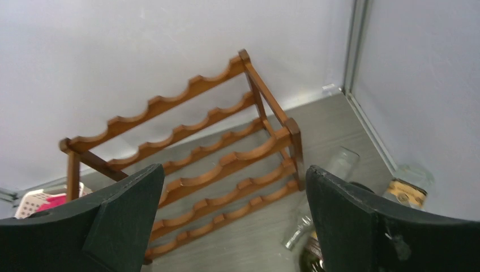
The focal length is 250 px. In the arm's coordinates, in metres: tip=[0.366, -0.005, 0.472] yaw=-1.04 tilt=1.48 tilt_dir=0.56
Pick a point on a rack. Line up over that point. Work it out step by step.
Rack: pixel (238, 159)
Spot straight below the gripper: (292, 267)
Offset right in the picture ~ -0.049 m
Offset up in the picture ~ 0.124 m
Picture right, in the arm's axes = (cos(yaw), sin(yaw)) = (cos(-1.04), sin(-1.04)) = (0.506, -0.862)
Picture up, in the arm's axes = (-sin(yaw), cos(yaw)) = (0.862, 0.506)
Move = offset right * picture right + offset up * picture up = -0.049 * (0.506, -0.862) + 0.124 * (0.862, 0.506) = (0.082, 0.105) m
Goal = tip + move = (0.366, -0.005) + (0.082, 0.105) = (0.448, 0.100) m
Distance to move = sqrt(0.082**2 + 0.105**2) = 0.133 m
Lined up already (within 0.02 m)? 0.133 >= 0.02, so no
